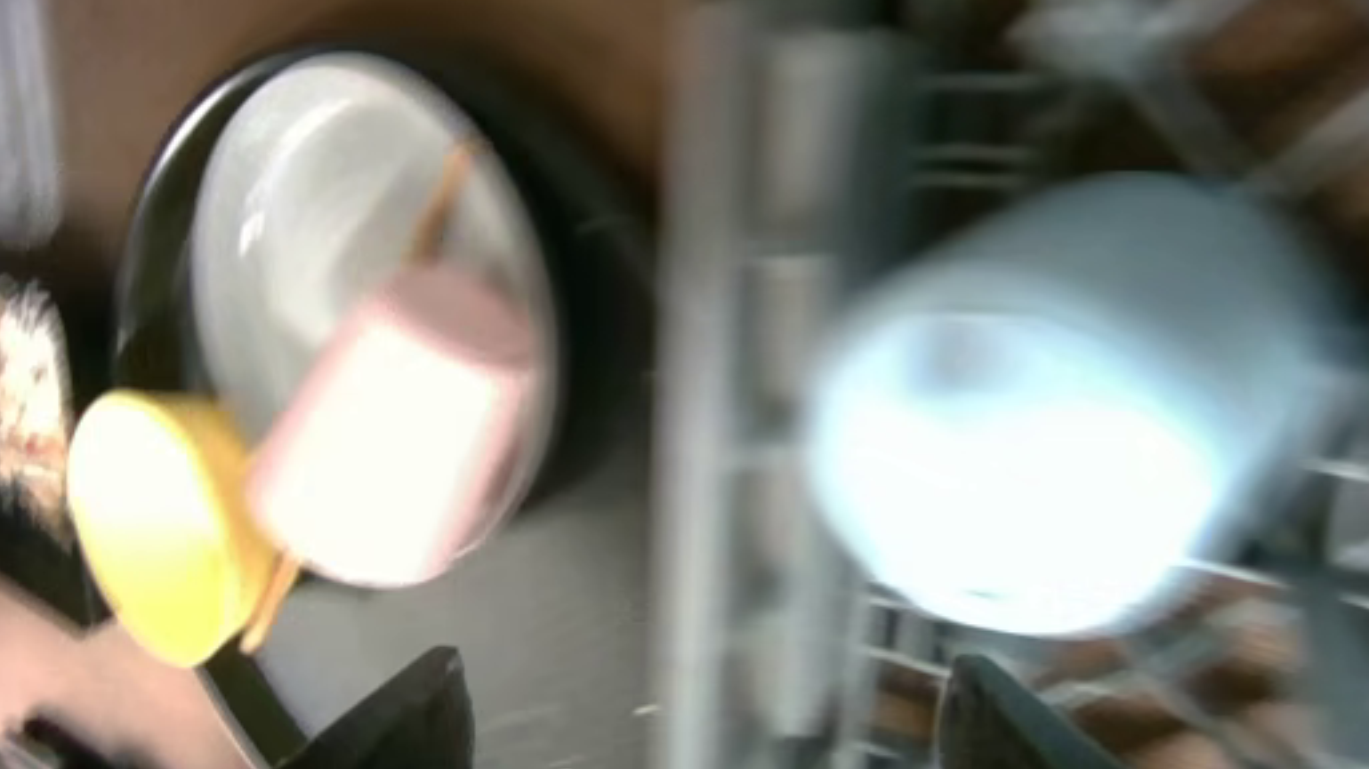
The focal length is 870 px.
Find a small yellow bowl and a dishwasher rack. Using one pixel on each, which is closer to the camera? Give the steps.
Small yellow bowl: pixel (180, 554), depth: about 39.7 cm
Dishwasher rack: pixel (1359, 748), depth: about 13.1 cm
Compare the depths: 13.1 < 39.7
Answer: dishwasher rack
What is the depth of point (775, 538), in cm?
19.3
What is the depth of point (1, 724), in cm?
65.2
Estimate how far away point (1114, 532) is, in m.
0.12
